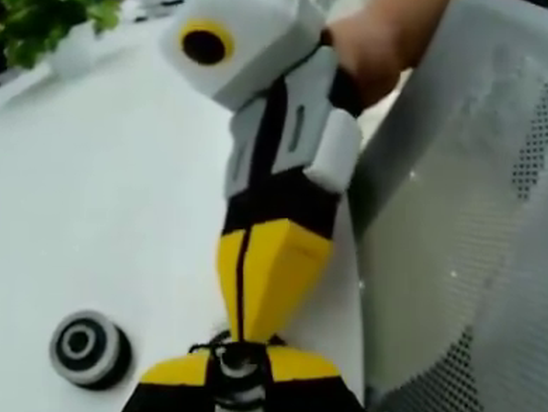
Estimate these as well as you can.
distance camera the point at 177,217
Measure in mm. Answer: 206 millimetres
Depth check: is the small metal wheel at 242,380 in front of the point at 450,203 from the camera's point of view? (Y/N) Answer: Y
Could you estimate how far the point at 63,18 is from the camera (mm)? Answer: 448 millimetres
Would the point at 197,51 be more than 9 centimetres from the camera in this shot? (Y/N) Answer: Y
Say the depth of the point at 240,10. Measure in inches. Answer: 4.5 inches
